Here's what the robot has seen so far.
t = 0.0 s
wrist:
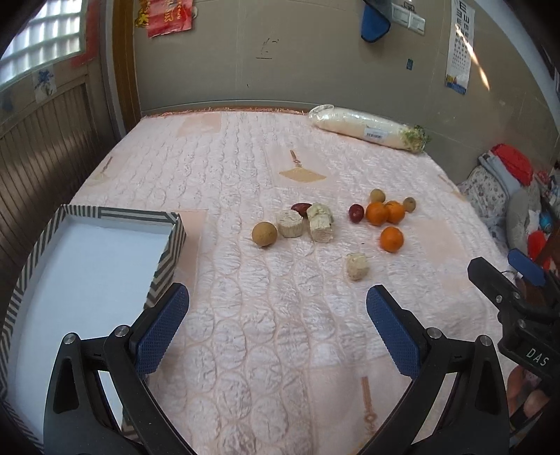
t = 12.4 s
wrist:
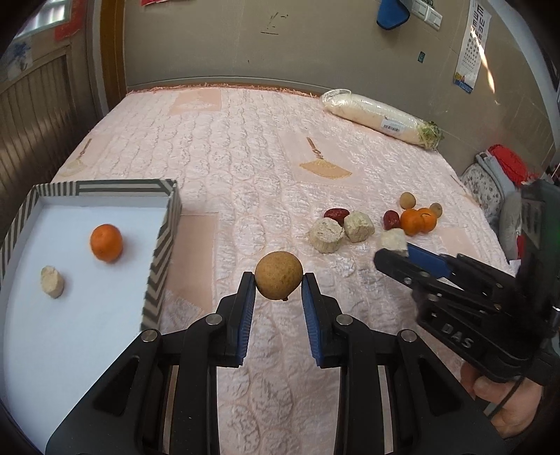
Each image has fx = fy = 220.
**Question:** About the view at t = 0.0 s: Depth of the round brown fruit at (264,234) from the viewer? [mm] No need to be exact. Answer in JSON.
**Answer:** {"answer_mm": 225}

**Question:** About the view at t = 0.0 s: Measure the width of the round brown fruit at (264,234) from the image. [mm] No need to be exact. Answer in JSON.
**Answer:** {"answer_mm": 28}

